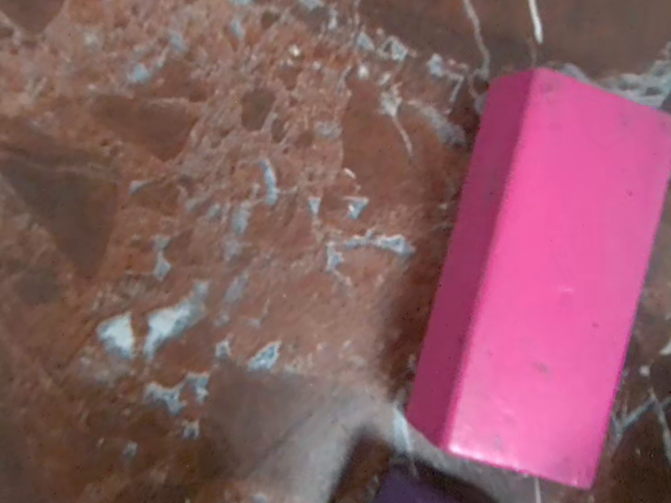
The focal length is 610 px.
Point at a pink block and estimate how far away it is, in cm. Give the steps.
Pixel: (575, 152)
Edges: (495, 465), (593, 87)
Apparent span = √((593 - 495)² + (465 - 87)²) = 390 px
True span ≈ 6.0 cm
Distance from the camera = focal length · true span / apparent span = 610 · 6.0 / 390 = 9.4 cm
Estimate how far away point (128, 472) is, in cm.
10.3
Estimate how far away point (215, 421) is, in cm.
10.5
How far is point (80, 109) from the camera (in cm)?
10.0
